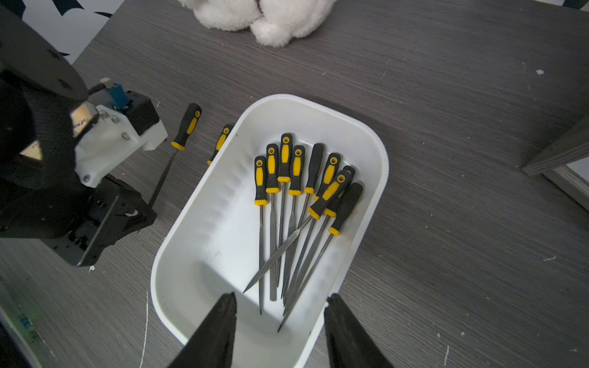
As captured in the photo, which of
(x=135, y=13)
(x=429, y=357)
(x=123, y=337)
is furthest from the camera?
(x=135, y=13)

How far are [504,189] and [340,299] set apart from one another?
10.35 inches

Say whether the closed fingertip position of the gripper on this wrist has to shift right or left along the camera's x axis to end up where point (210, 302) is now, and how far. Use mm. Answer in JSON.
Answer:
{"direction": "left", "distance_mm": 82}

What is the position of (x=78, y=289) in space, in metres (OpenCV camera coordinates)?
(-0.284, 0.134, 0.285)

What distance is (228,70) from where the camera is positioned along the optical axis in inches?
13.37

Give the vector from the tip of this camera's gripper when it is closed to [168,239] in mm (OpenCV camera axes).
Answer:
(-114, -1, 109)

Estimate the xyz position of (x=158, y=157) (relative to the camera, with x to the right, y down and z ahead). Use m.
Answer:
(-0.194, -0.041, 0.321)

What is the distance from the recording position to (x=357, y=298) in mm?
223

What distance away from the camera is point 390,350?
0.676 feet

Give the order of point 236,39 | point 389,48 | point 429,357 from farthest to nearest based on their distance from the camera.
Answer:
point 236,39
point 389,48
point 429,357

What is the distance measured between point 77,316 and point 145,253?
116 millimetres

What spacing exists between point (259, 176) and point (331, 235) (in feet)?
0.354

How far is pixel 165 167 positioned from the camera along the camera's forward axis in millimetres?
313

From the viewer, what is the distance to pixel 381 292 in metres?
0.221

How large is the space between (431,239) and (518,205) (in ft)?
0.312

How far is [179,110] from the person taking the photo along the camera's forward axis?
1.106 ft

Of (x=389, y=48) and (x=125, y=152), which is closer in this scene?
(x=125, y=152)

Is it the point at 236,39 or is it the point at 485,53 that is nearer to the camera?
the point at 485,53

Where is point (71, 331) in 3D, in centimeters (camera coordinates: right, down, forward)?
(-27.9, 17.9, 27.0)

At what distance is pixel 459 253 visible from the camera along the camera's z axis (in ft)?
0.713

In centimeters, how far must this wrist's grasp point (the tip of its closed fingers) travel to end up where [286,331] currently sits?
15.7

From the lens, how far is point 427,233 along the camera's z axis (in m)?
0.228

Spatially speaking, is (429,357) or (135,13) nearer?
(429,357)

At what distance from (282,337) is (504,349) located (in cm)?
20.8

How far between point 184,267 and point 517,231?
13.93 inches

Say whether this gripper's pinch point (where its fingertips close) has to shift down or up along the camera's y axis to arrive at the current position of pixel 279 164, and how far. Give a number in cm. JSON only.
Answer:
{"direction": "up", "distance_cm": 7.6}

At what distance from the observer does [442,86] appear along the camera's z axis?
270 mm
